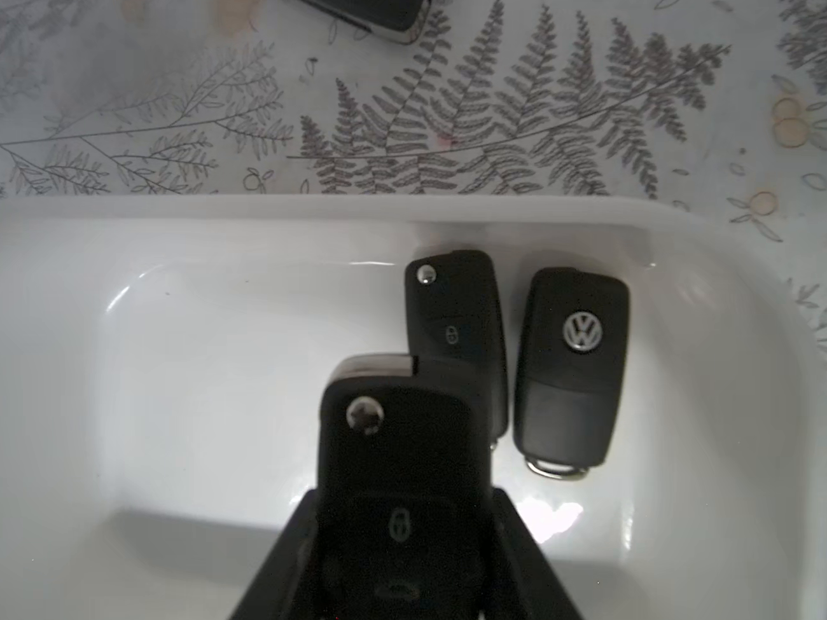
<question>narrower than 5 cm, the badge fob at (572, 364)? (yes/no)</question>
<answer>yes</answer>
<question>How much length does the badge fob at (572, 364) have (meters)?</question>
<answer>0.062 m</answer>
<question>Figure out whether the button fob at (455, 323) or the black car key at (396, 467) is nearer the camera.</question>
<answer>the black car key</answer>
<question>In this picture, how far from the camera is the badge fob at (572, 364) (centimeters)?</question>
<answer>14.4 cm</answer>
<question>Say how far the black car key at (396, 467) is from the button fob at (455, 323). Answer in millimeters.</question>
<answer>76 mm</answer>
